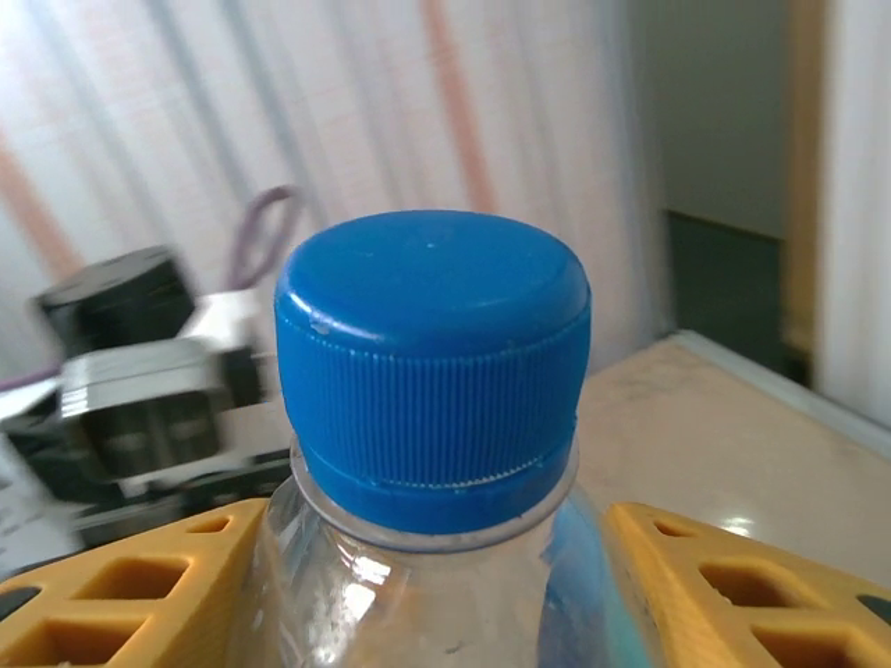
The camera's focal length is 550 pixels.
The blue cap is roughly 1.6in across.
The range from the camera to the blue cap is 2.4in.
